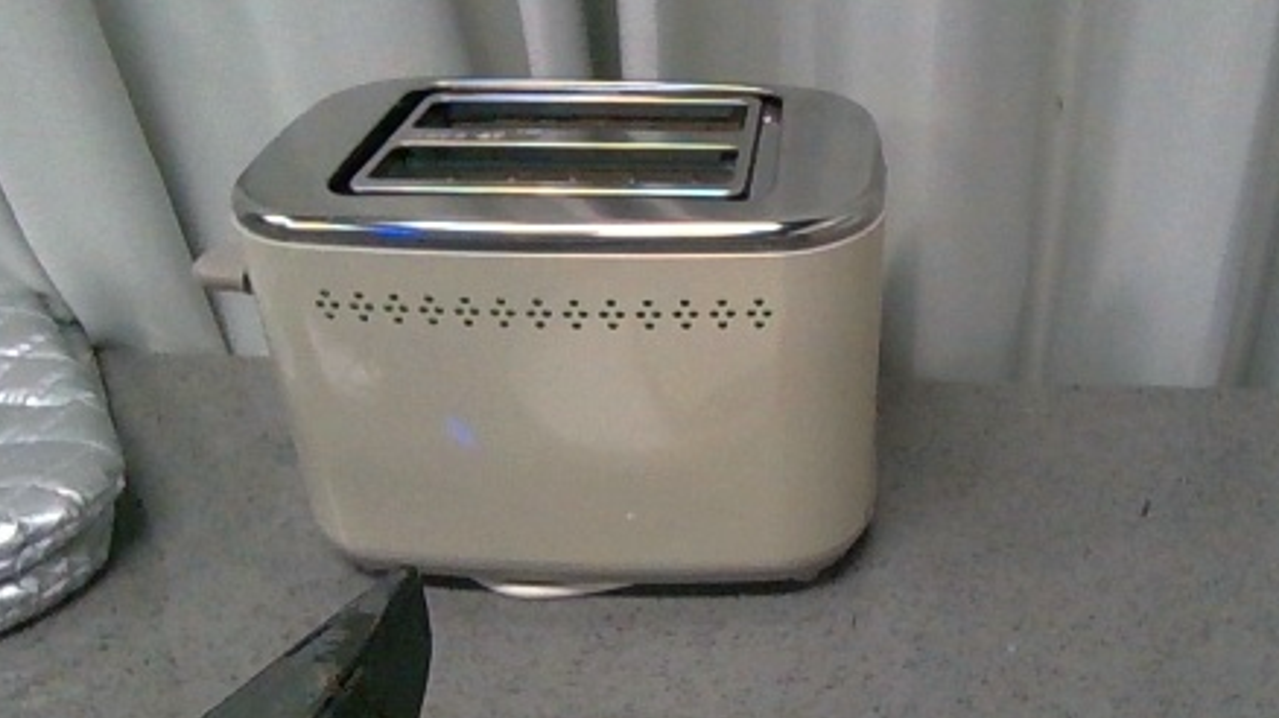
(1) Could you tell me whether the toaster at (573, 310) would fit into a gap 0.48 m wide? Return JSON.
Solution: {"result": true}
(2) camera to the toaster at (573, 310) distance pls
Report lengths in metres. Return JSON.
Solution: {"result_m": 0.423}
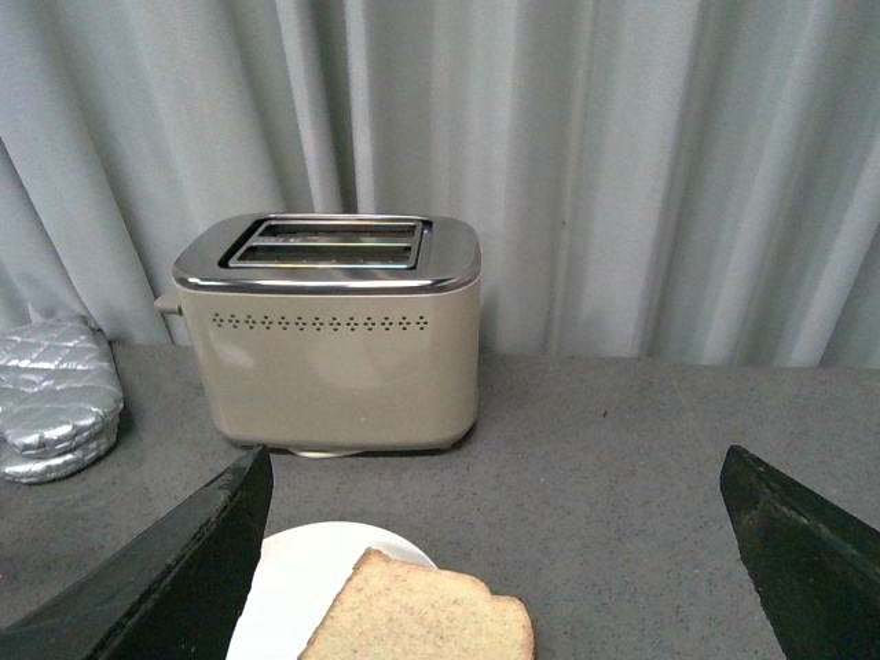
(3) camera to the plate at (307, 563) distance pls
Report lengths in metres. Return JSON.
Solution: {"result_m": 0.407}
